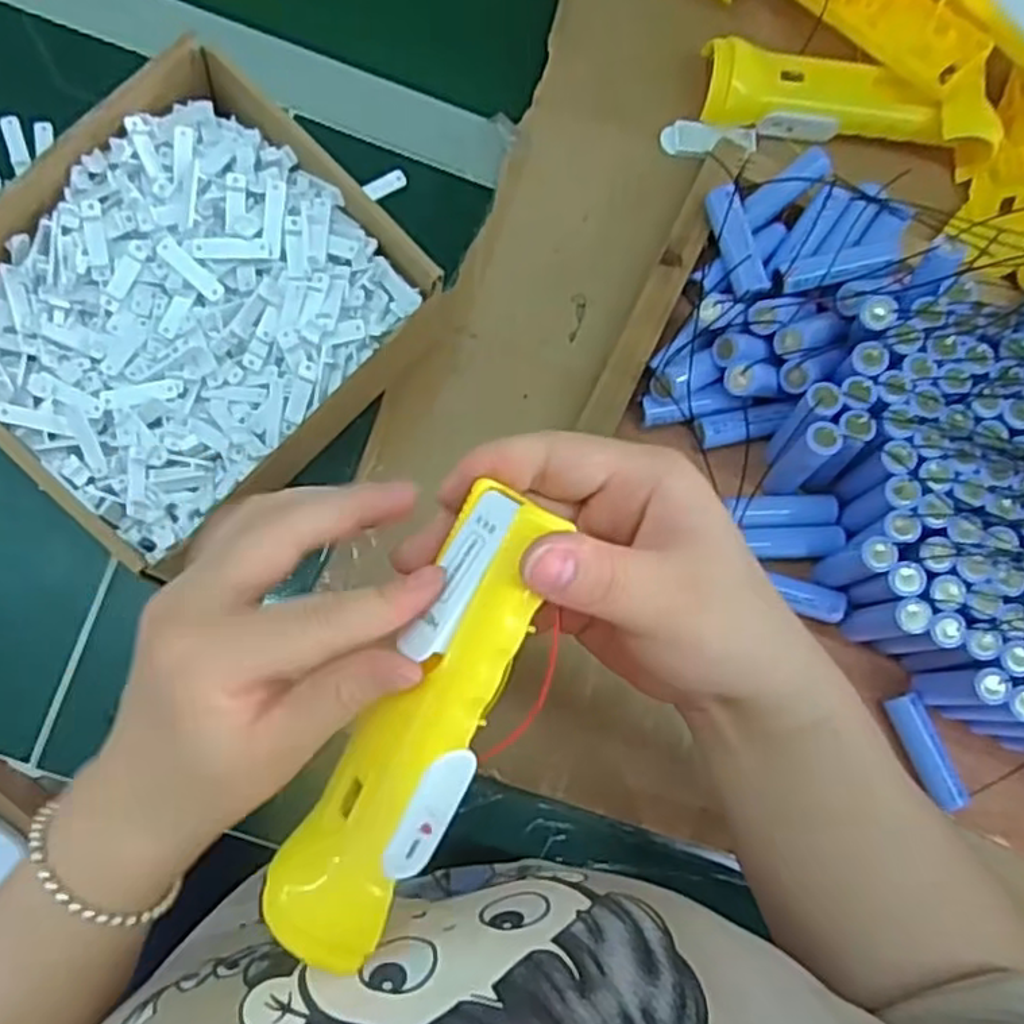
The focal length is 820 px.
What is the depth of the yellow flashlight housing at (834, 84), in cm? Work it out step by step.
Opposite edges: (708, 78), (936, 108)
True span ≈ 14.0 cm
Apparent span = sqrt((936 - 708)^2 + (108 - 78)^2) = 230 px
Distance = focal length * true span / apparent span = 820 * 14.0 / 230 = 49.9 cm
